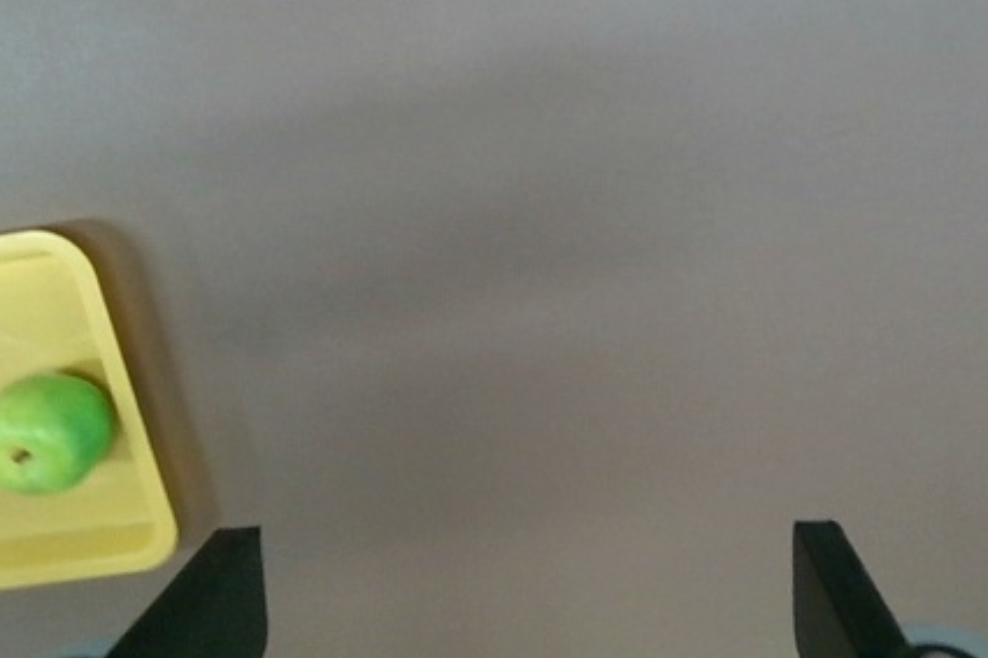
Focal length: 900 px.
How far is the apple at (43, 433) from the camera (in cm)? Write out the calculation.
Physical span ≈ 7.7 cm
Edges: (43, 375), (43, 491)
Span in the image = 491 - 375 = 116 px
Depth = focal length * physical span / span in the image = 900 * 7.7 / 116 = 59.7 cm
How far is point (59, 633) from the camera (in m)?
0.718
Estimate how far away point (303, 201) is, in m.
0.613
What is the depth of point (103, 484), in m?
0.670
